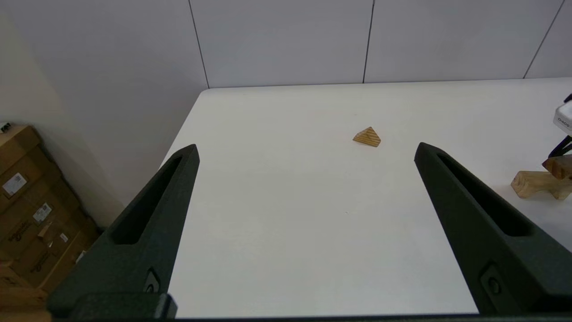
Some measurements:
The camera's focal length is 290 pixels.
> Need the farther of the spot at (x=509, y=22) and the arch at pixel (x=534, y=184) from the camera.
the spot at (x=509, y=22)
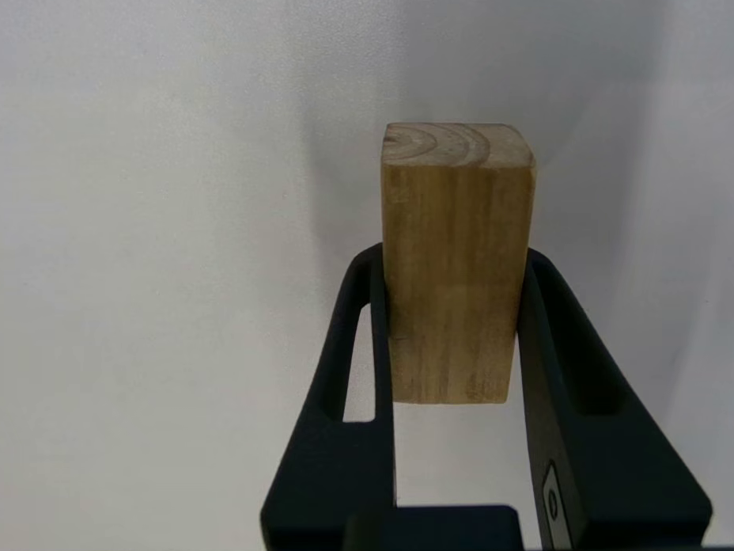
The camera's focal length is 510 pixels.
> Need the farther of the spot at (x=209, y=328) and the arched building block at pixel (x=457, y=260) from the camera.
the spot at (x=209, y=328)
